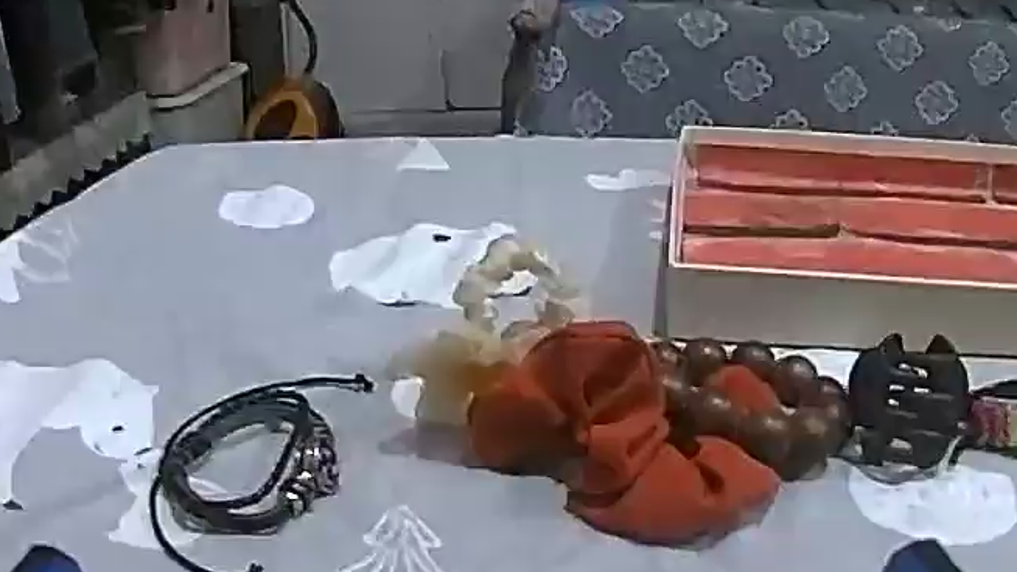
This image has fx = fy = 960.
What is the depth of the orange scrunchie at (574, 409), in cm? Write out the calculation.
Actual size: about 8.0 cm
Edge pixels: (521, 359), (698, 540)
Size in the image = sqrt((698 - 521)^2 + (540 - 359)^2) = 253 px
Distance = focal length * actual size / size in the image = 960 * 8.0 / 253 = 30.4 cm
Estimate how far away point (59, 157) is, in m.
2.15
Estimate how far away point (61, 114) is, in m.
2.23
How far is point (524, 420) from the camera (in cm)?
31.1
